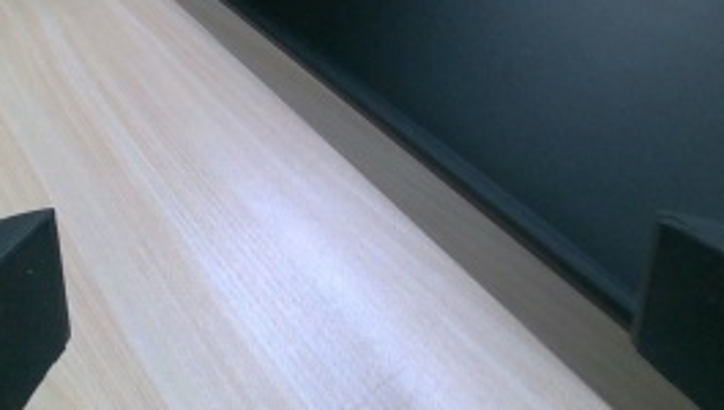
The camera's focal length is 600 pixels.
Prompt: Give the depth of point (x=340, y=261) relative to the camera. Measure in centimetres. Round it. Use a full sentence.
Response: The estimated depth of point (x=340, y=261) from the camera is 21 cm.

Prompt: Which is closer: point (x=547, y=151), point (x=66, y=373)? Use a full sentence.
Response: For point (x=547, y=151) versus point (x=66, y=373), closer to the camera is point (x=66, y=373).

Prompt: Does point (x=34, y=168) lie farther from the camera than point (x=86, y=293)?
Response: Yes.

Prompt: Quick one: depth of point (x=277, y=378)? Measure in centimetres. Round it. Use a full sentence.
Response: The range from the camera to point (x=277, y=378) is 18 cm.

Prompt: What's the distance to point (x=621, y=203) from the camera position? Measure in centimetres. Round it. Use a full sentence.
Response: Along the camera's viewing axis, point (x=621, y=203) is 21 cm out.

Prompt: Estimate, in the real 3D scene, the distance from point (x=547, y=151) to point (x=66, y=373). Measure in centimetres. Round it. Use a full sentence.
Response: Point (x=547, y=151) and point (x=66, y=373) sit about 18 cm from each other.

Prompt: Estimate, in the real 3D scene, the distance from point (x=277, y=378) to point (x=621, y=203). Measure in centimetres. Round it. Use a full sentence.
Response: From point (x=277, y=378) to point (x=621, y=203) it is 13 cm.

